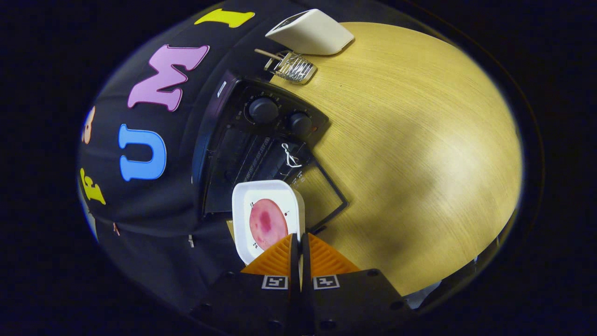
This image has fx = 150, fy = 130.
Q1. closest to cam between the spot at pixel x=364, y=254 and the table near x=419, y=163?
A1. the table near x=419, y=163

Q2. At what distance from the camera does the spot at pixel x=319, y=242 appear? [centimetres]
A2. about 12.4 cm

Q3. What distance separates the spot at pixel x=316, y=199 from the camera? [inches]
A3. about 12.1 in

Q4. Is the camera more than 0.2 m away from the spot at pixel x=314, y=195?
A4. yes

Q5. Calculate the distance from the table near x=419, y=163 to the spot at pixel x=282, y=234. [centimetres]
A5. about 21.8 cm

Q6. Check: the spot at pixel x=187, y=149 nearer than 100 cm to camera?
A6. yes

